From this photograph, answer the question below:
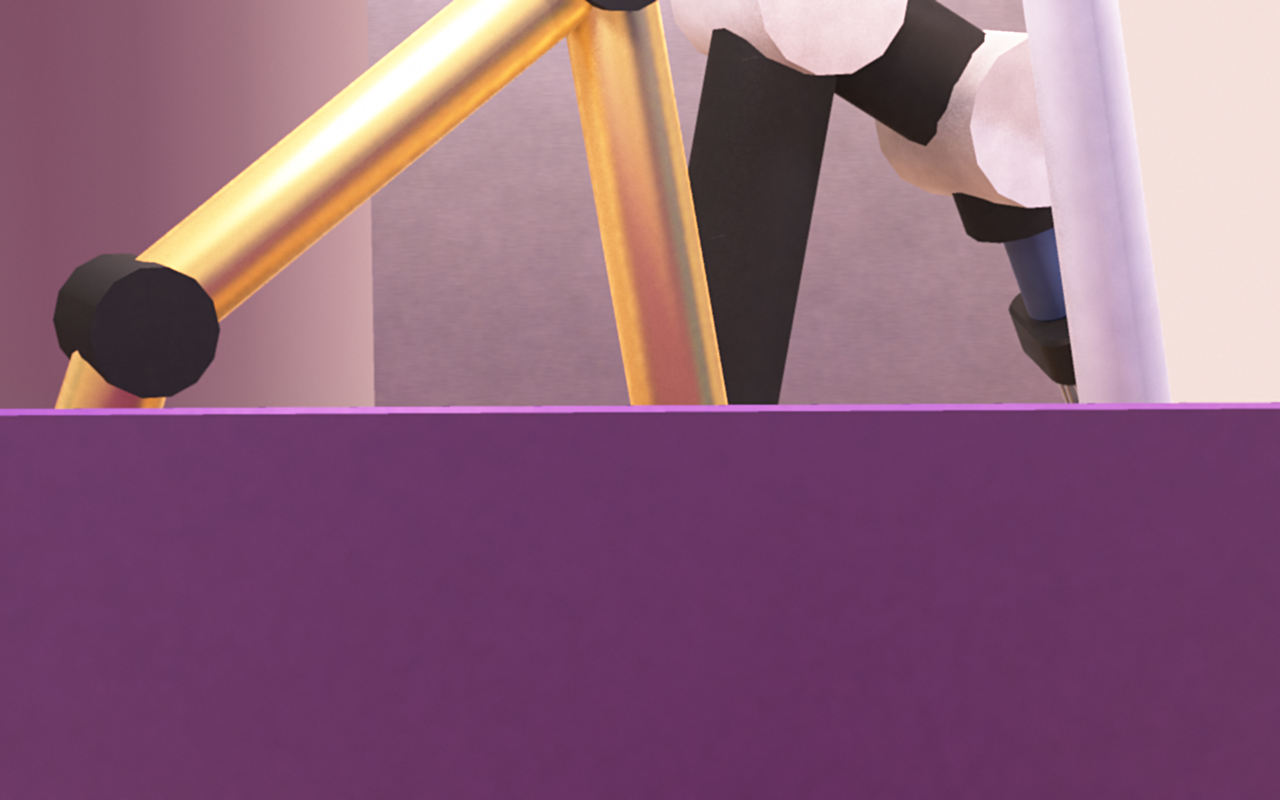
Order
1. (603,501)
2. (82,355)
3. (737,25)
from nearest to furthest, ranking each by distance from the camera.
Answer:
(603,501)
(82,355)
(737,25)

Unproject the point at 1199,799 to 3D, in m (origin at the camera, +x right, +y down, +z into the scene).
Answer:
(0.262, 0.187, 1.878)

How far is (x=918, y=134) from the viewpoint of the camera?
2.542 meters

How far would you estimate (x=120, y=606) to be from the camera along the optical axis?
1.872 meters

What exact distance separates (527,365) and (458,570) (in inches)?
66.56

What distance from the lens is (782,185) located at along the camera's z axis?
2.492 meters

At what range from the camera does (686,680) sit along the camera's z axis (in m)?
1.873

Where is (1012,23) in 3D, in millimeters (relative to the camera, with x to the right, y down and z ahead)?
(326, -330, 3505)

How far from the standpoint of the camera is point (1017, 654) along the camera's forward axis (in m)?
1.869

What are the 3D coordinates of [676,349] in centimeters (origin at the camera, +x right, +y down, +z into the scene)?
(2.0, -2.8, 224.2)

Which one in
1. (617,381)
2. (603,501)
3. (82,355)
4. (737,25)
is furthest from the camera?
(617,381)

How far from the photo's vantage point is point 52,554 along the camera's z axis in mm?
1869

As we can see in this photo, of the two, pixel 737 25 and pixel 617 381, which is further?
pixel 617 381

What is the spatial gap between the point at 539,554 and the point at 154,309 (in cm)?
33.0

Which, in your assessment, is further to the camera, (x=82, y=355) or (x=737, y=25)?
(x=737, y=25)

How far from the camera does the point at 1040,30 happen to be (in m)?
2.322

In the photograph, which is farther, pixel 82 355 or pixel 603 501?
pixel 82 355

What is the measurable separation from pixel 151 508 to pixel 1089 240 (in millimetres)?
702

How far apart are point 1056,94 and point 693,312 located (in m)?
0.262

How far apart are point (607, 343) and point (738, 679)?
1.689 m

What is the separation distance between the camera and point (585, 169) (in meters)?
3.529

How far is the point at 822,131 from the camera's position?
2510mm

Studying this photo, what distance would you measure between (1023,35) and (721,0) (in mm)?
197
